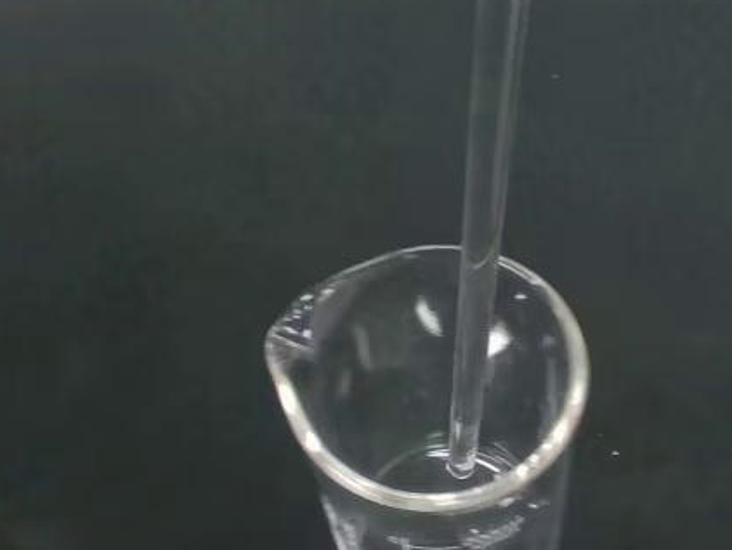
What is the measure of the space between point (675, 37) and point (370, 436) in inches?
9.16

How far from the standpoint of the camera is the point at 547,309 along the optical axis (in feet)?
0.788

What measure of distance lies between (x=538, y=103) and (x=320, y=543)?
0.645ft

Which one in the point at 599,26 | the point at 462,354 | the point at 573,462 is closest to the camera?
the point at 462,354

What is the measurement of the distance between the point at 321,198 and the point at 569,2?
5.65 inches

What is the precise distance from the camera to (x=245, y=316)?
36.8cm

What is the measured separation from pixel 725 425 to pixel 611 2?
20.2 cm

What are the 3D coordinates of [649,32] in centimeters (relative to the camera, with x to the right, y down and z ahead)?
(11.6, -9.9, 43.4)

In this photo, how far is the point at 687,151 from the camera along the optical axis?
15.47 inches

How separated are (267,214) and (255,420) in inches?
3.45

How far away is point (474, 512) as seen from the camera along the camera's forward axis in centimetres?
22.1

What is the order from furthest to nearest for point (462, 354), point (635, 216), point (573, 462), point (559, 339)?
point (635, 216) → point (573, 462) → point (462, 354) → point (559, 339)

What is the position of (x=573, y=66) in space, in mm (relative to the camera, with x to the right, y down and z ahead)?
(83, -84, 426)

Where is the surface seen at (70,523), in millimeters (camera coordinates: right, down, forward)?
(-91, 76, 328)

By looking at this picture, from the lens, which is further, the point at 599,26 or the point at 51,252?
the point at 599,26

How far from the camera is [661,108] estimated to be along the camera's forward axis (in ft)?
1.336

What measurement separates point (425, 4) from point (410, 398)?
0.224 meters

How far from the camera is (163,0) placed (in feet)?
1.560

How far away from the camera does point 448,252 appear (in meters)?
0.252

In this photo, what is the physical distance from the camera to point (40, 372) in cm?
36.3

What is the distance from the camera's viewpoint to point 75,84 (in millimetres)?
449

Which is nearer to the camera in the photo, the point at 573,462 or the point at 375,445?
the point at 375,445
